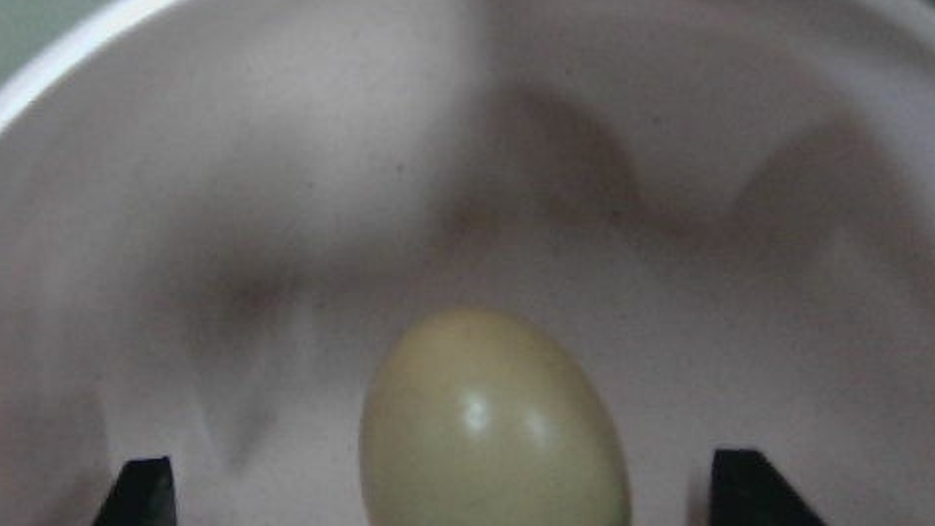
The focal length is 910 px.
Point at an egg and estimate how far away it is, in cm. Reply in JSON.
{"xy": [493, 477], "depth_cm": 13.9}
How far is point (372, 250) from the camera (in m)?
0.161
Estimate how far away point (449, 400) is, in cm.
14.1
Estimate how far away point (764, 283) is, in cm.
14.7
